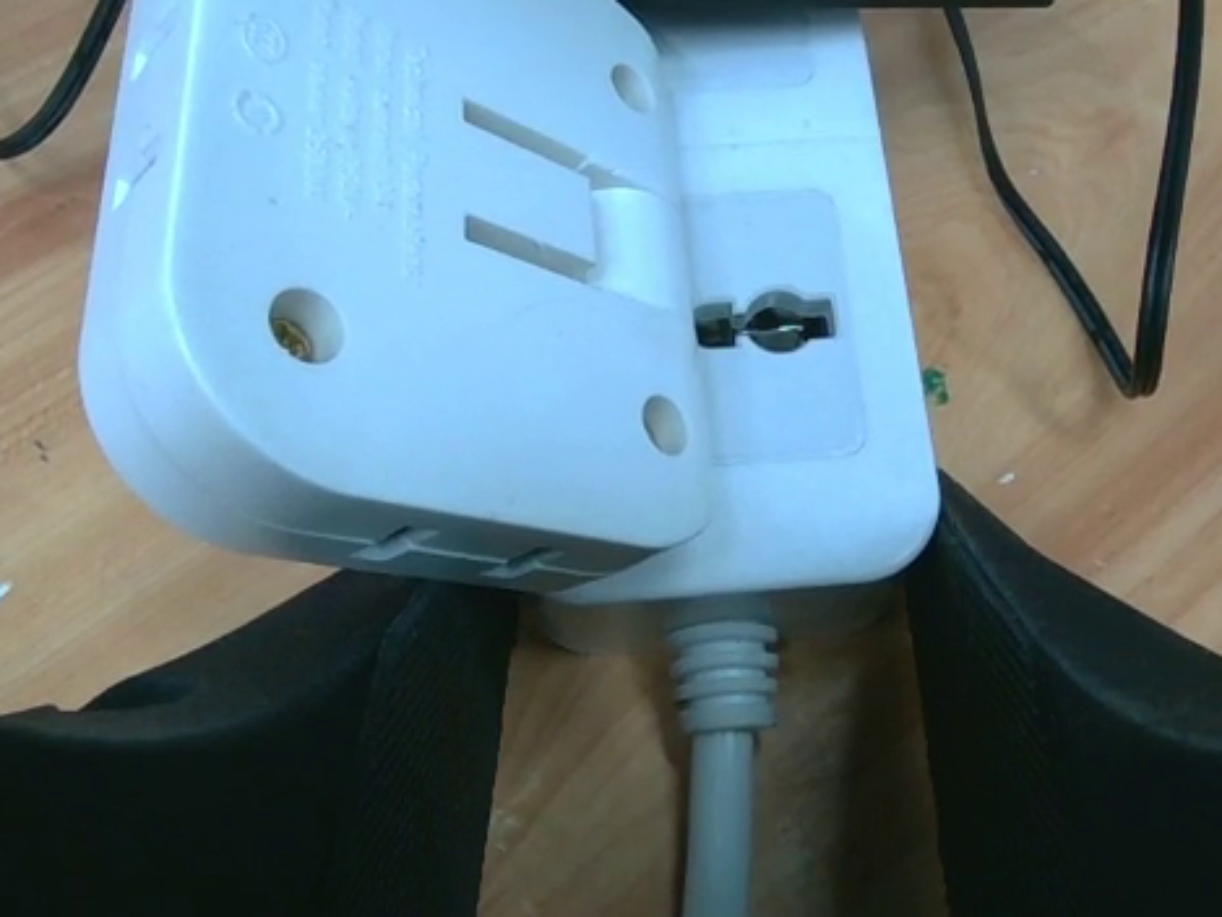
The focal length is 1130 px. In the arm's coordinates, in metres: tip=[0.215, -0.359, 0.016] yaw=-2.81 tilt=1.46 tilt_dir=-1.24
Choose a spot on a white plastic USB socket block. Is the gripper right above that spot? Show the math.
White plastic USB socket block: at (501, 347)
Where the gripper would land: (725, 484)
Gap right in the image ≈ -0.020 m
Gap up in the image ≈ -0.018 m (measured parallel to the ground, though from here the point appears above the landing spot)
Image right, in the arm's axes = (cos(yaw), sin(yaw)) = (cos(-2.81), sin(-2.81)) = (-0.946, -0.326)
Image up, in the arm's axes = (-sin(yaw), cos(yaw)) = (0.326, -0.946)
Move = gap right · image right + gap up · image up = -0.020 · (-0.946, -0.326) + (-0.018) · (0.326, -0.946) = (0.013, 0.024) m
Goal = tip + move = (0.215, -0.359) + (0.013, 0.024) = (0.228, -0.335) m
Length of the move = √(0.013² + 0.024²) = 0.027 m
Lined up (within 0.02 m)? 0.027 ≥ 0.02, so no
